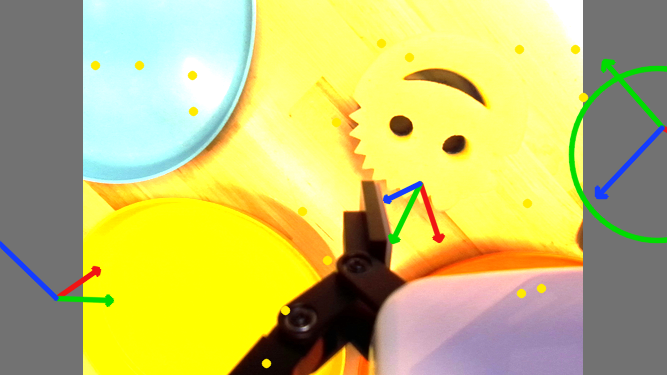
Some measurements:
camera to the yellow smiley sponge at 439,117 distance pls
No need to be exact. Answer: approximately 217mm
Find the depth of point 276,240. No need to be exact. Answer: approximately 299mm
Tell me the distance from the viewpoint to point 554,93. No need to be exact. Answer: approximately 238mm
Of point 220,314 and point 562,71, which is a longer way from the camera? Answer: point 220,314
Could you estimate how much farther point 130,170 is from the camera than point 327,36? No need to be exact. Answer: approximately 41mm
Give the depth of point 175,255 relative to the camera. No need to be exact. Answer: approximately 319mm
